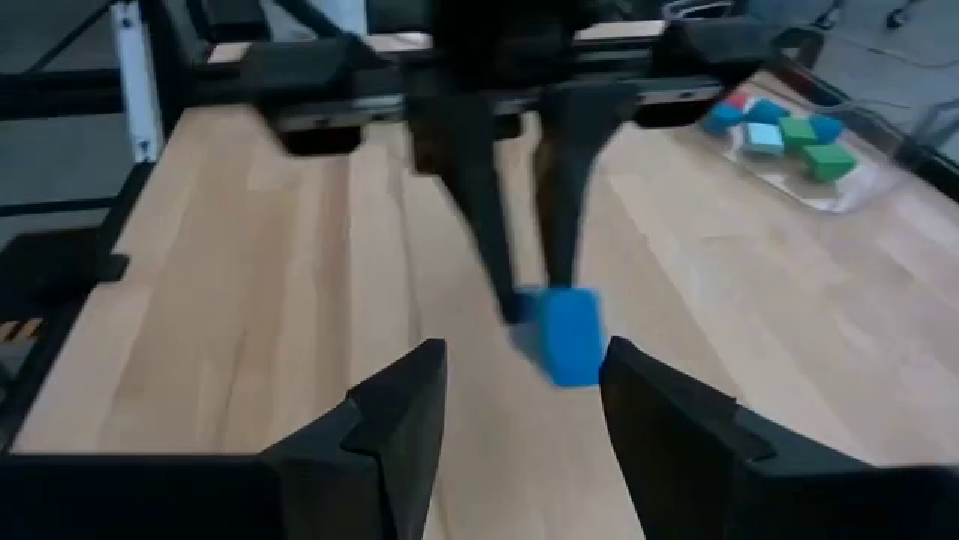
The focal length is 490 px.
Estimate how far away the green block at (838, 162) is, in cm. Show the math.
Actual size ~ 3.9 cm
Edges: (810, 164), (855, 161)
Size in the image = sqrt((855 - 810)**2 + (164 - 161)**2) = 45 px
Distance = focal length * actual size / size in the image = 490 * 3.9 / 45 = 42.5 cm
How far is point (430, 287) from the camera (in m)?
0.356
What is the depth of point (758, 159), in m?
0.478
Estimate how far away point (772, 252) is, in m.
0.387
